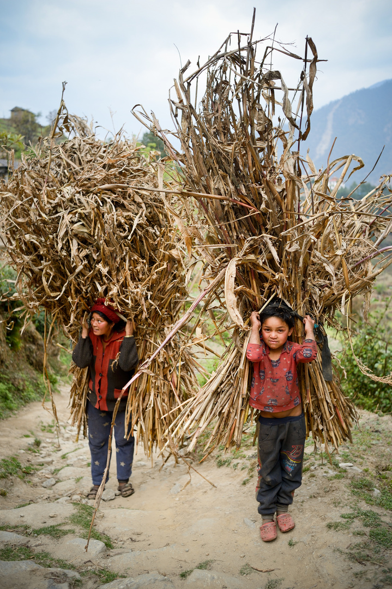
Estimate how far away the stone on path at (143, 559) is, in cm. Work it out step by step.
Edge pixels: (109, 568), (177, 558)
Real span ≈ 35.5 cm
Span in pixels = √((177 - 109)² + (568 - 558)²) = 69 px
Focal length ≈ 400 px
Distance = focal length · real span / span in pixels = 400 · 35.5 / 69 = 205.8 cm
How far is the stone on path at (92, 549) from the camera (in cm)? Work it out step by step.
Edge pixels: (66, 545), (106, 549)
Real span ≈ 21.0 cm
Span in pixels = √((106 - 66)² + (549 - 545)²) = 40 px
Distance = focal length · real span / span in pixels = 400 · 21.0 / 40 = 210.0 cm
